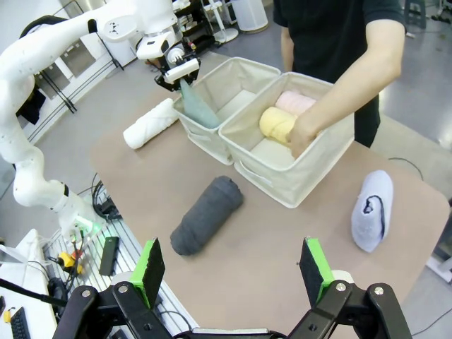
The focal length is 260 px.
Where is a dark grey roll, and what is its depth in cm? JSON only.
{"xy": [222, 198], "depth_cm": 58.0}
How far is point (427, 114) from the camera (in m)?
1.562
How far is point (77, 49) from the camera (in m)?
3.158
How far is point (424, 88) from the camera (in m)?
1.697
